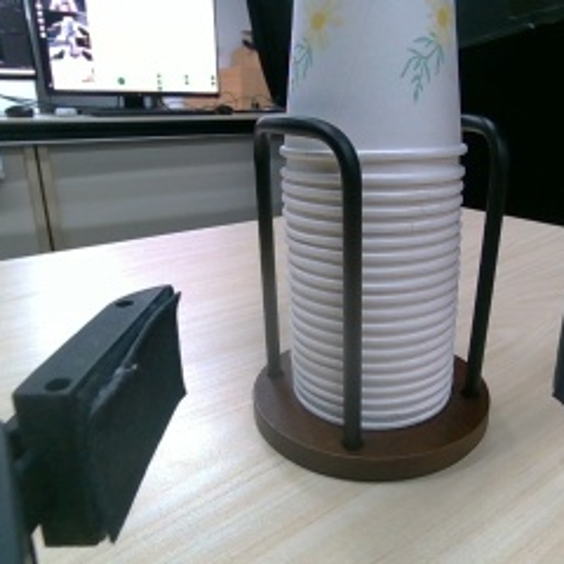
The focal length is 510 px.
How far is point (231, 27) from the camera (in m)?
2.25
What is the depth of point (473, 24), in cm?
22.4
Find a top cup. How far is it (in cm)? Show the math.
Location: (372, 64)
Edge pixels: (290, 75), (457, 75)
Apparent size = 457 − 290 = 167 px
Actual size ≈ 5.9 cm
Distance from the camera = focal length × actual size ÷ apparent size = 510 × 5.9 ÷ 167 = 18.0 cm
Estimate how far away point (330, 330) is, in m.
0.20
